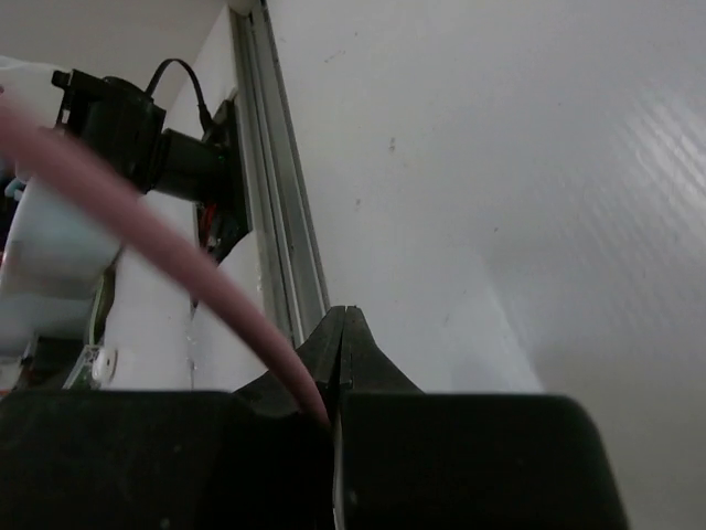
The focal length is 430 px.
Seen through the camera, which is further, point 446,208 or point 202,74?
point 202,74

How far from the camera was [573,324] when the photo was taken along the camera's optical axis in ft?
0.514

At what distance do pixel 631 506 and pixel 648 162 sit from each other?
112 millimetres

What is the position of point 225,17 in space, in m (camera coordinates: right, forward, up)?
(-0.183, 0.570, 0.325)

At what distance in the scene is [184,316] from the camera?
46.5cm

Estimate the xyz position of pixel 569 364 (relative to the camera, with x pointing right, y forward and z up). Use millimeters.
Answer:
(74, 154, -37)

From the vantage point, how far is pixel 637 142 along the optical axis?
6.02 inches

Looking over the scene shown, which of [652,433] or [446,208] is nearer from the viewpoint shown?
[652,433]

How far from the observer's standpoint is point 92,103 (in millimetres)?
342

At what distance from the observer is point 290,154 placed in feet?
1.202

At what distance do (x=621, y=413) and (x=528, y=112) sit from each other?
0.127 m

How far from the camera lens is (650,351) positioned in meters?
0.136

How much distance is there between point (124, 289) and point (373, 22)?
0.625 m

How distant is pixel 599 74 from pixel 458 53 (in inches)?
3.36

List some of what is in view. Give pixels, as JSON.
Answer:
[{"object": "cord", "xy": [166, 237]}]

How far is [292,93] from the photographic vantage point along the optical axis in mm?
384

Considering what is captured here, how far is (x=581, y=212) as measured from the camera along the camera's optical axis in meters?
0.163

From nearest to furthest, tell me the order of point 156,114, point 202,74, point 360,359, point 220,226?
point 360,359 → point 156,114 → point 220,226 → point 202,74
